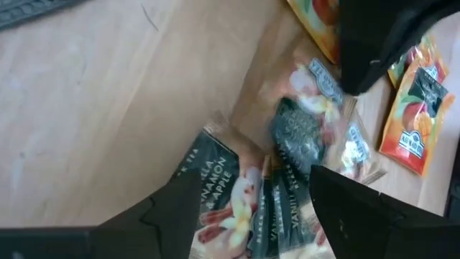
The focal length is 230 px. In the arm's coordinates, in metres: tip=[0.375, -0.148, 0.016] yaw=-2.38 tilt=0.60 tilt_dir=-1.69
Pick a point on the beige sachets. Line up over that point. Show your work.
Beige sachets: at (287, 173)
Spot straight below the gripper: (238, 169)
Error right in the picture ≈ 0.028 m
Error up in the picture ≈ -0.003 m
Picture right, in the arm's axes = (cos(yaw), sin(yaw)) = (cos(-2.38), sin(-2.38)) = (-0.724, -0.690)
Picture up, in the arm's axes = (-sin(yaw), cos(yaw)) = (0.690, -0.724)
Move = error right · picture right + error up · picture up = 0.028 · (-0.724, -0.690) + (-0.003) · (0.690, -0.724) = (-0.022, -0.017) m
Target = tip + move = (0.375, -0.148) + (-0.022, -0.017) = (0.353, -0.165) m
Distance to move = √((-0.022)² + (-0.017)²) = 0.028 m
Lined up to begin with (within 0.02 m)? 0.028 ≥ 0.02, so no
